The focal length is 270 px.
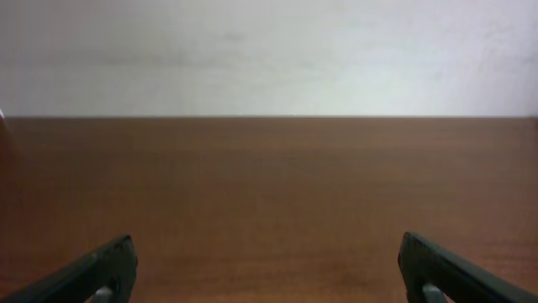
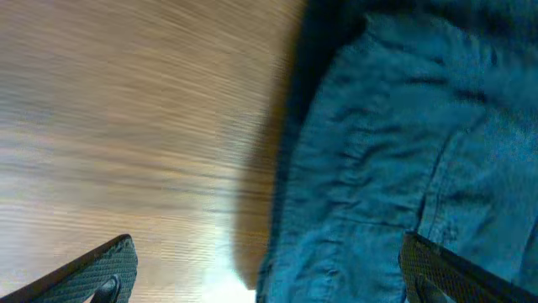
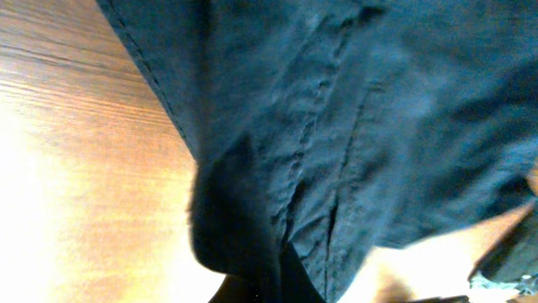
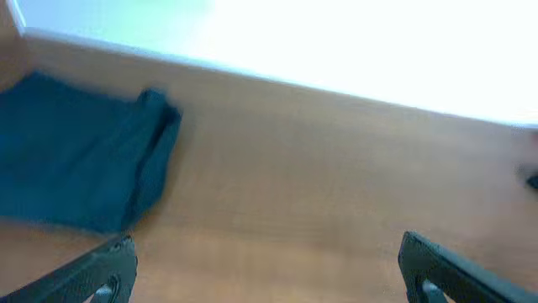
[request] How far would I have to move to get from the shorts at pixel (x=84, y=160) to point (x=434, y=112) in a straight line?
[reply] About 701 millimeters
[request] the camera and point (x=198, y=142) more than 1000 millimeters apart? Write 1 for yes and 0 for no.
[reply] 0
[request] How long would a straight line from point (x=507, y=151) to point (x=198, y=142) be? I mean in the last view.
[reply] About 636 millimeters
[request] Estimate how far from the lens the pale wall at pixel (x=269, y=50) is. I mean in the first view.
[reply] About 558 millimeters
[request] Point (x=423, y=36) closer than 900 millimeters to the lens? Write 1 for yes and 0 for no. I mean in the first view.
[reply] 1
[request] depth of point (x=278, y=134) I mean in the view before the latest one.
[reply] About 217 millimeters
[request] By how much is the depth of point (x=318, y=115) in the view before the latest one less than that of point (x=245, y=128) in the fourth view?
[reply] 254 millimeters
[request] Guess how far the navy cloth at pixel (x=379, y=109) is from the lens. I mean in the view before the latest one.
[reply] About 248 millimeters
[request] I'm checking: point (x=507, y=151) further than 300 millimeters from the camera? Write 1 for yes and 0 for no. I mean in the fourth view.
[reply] 1
